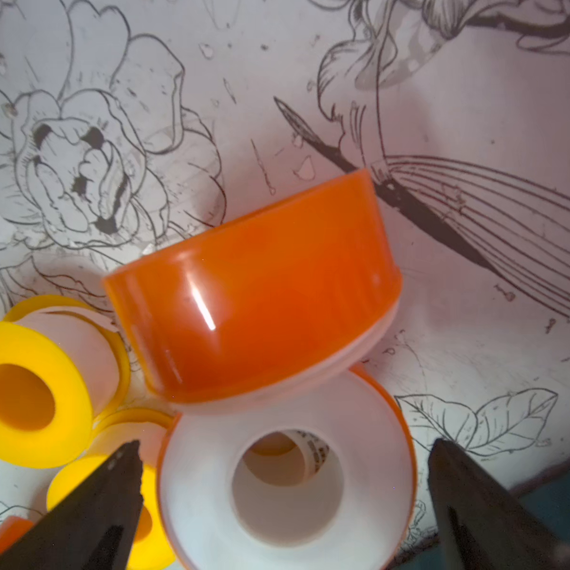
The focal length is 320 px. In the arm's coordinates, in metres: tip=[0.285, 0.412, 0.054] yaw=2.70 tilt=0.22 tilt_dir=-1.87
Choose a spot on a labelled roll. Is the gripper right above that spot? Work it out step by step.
Labelled roll: at (35, 373)
Spot straight below the gripper: (291, 380)
Offset right in the picture ≈ -0.091 m
Offset up in the picture ≈ 0.015 m
Picture right, in the arm's axes = (cos(yaw), sin(yaw)) = (cos(2.70), sin(2.70)) = (-0.904, 0.427)
Picture up, in the arm's axes = (-sin(yaw), cos(yaw)) = (-0.427, -0.904)
Move = offset right * picture right + offset up * picture up = -0.091 * (-0.904, 0.427) + 0.015 * (-0.427, -0.904) = (0.076, -0.052) m
New position = tip + move = (0.285, 0.412) + (0.076, -0.052) = (0.361, 0.360) m
Distance to move = sqrt(0.076^2 + (-0.052)^2) = 0.092 m
Lined up (within 0.02 m)? 0.092 >= 0.02, so no
